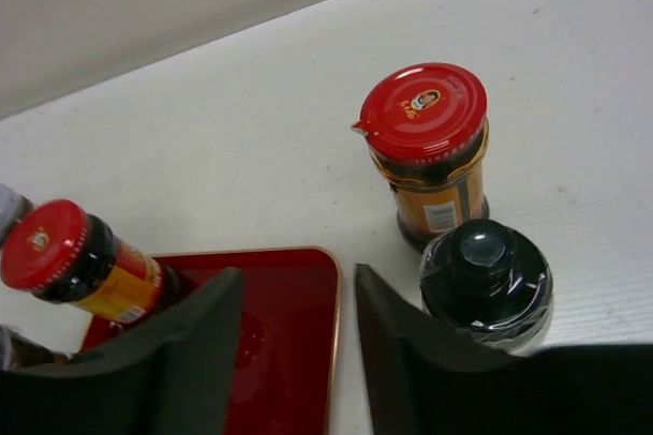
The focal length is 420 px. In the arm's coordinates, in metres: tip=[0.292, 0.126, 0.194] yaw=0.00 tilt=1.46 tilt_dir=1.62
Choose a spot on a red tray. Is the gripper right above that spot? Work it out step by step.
Red tray: at (278, 418)
Where the gripper would land: (398, 380)
Gap right in the picture ≈ -0.088 m
Gap up in the picture ≈ -0.019 m
Picture right, in the arm's axes = (cos(yaw), sin(yaw)) = (cos(0.00), sin(0.00)) = (1.000, 0.000)
Picture up, in the arm's axes = (-sin(yaw), cos(yaw)) = (0.000, 1.000)
Move = gap right * picture right + gap up * picture up = -0.088 * (1.000, 0.000) + (-0.019) * (0.000, 1.000) = (-0.088, -0.019) m
Goal = tip + move = (0.292, 0.126) + (-0.088, -0.019) = (0.204, 0.107) m
Distance to move = sqrt((-0.088)^2 + (-0.019)^2) = 0.090 m
Lined up (within 0.02 m)? 0.090 >= 0.02, so no
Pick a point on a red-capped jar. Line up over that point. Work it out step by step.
Red-capped jar: at (423, 123)
Where the gripper would land: (398, 380)
Gap right in the picture ≈ 0.051 m
Gap up in the picture ≈ 0.093 m
Picture right, in the arm's axes = (cos(yaw), sin(yaw)) = (cos(0.00), sin(0.00)) = (1.000, 0.000)
Picture up, in the arm's axes = (-sin(yaw), cos(yaw)) = (0.000, 1.000)
Move = gap right * picture right + gap up * picture up = 0.051 * (1.000, 0.000) + 0.093 * (0.000, 1.000) = (0.051, 0.093) m
Goal = tip + move = (0.292, 0.126) + (0.051, 0.093) = (0.343, 0.219) m
Distance to move = sqrt(0.051^2 + 0.093^2) = 0.106 m
Already lined up (within 0.02 m)? 0.106 >= 0.02, so no
